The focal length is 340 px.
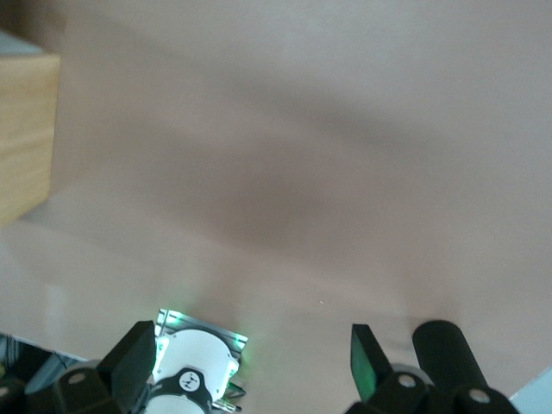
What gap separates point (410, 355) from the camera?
67.9cm

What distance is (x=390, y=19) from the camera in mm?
420

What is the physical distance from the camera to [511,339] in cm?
62.9

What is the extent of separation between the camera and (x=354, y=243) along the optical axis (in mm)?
574

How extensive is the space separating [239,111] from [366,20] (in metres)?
0.21

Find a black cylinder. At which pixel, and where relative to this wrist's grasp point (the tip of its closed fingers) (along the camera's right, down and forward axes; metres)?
(448,354), offset (0.298, 0.185, 0.392)

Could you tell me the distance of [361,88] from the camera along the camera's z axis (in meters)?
0.46

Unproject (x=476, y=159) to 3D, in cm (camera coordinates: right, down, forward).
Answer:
(29.2, -7.1, 48.8)

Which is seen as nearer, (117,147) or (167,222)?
(117,147)

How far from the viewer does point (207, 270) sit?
0.64 m

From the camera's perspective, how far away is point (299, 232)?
0.58 metres

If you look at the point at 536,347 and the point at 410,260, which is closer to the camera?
the point at 410,260

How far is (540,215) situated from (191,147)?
557 mm

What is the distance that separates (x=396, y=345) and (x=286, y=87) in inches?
21.25

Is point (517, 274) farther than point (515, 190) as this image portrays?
Yes

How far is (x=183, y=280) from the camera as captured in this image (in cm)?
65.5

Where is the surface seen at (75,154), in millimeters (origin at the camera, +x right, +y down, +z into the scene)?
(-341, -90, 556)

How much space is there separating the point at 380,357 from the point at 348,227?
1.478ft
